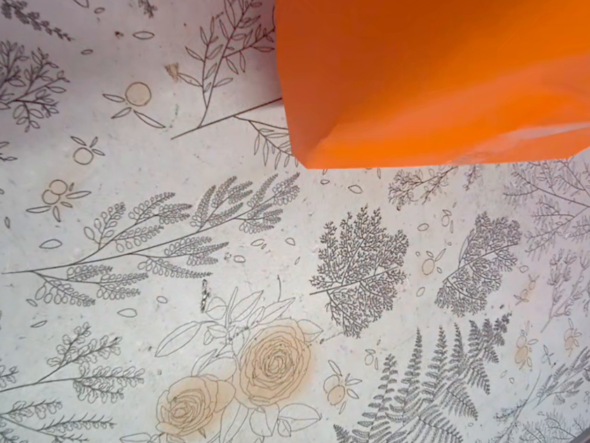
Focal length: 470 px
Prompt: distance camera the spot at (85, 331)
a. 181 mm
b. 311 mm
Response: a

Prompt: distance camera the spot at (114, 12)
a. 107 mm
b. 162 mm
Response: b

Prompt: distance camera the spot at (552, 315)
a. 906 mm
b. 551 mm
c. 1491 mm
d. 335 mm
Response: d

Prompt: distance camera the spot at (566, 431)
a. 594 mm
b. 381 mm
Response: b

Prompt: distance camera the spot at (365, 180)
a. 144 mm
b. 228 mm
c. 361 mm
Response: b

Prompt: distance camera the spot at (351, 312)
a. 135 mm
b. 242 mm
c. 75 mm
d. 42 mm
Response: b

